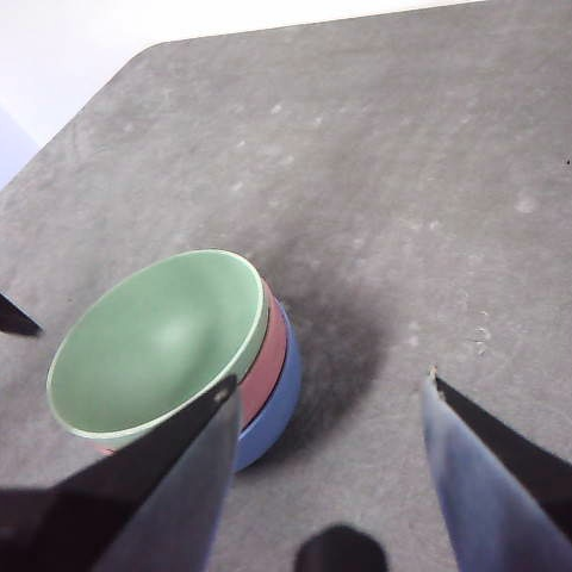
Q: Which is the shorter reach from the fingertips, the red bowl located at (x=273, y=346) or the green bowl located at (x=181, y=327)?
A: the red bowl
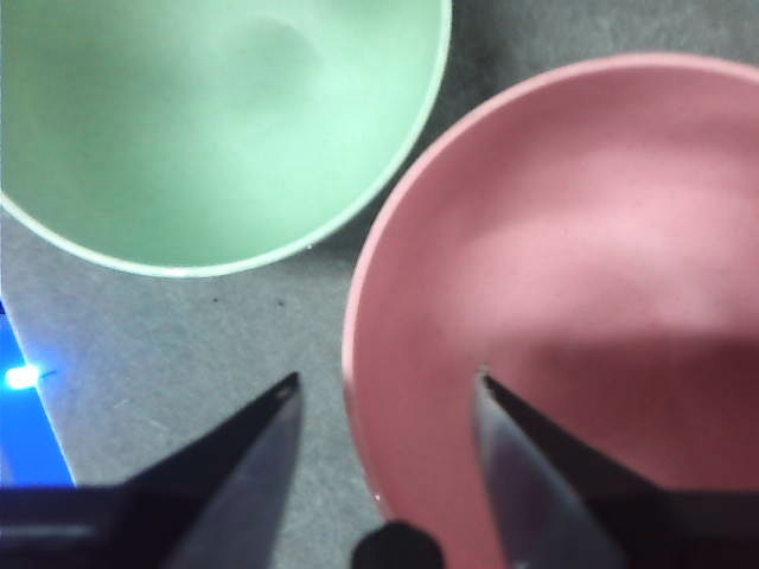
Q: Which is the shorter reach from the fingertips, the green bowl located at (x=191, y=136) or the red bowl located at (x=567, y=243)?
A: the red bowl
